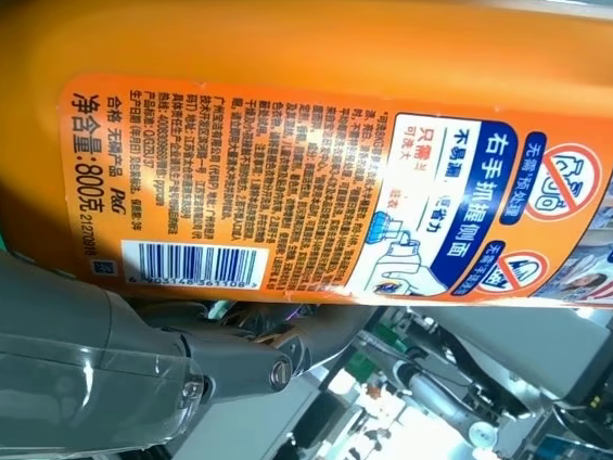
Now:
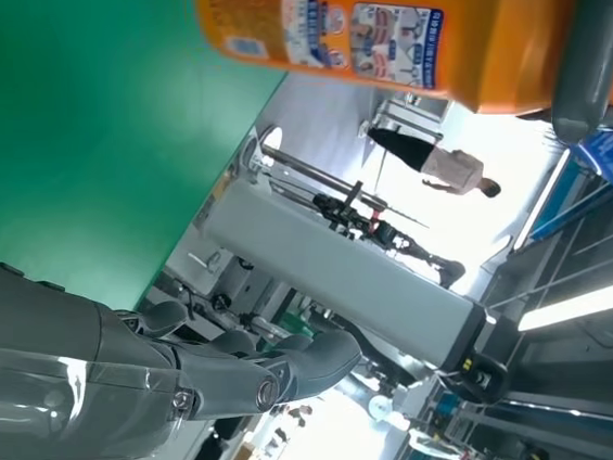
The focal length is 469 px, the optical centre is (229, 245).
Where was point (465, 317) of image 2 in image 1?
[600, 344]
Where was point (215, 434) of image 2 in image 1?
[293, 441]
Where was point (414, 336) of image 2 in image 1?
[533, 359]
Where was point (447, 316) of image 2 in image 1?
[577, 340]
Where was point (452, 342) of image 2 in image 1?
[582, 370]
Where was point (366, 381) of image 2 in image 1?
[466, 404]
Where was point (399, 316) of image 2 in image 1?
[516, 334]
